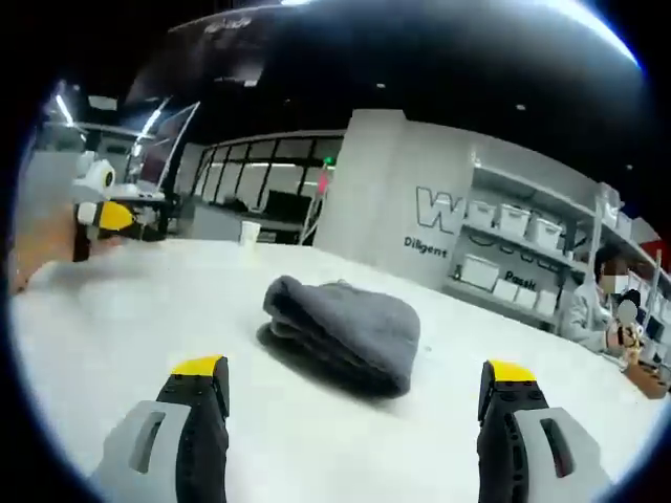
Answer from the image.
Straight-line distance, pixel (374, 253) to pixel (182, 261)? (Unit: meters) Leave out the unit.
2.44
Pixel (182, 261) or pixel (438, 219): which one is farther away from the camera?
pixel (438, 219)
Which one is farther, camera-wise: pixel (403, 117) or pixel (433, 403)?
pixel (403, 117)
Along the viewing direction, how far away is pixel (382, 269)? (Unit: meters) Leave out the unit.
2.70
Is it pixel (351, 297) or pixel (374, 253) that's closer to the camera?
pixel (351, 297)
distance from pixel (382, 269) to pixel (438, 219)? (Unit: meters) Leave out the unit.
0.92
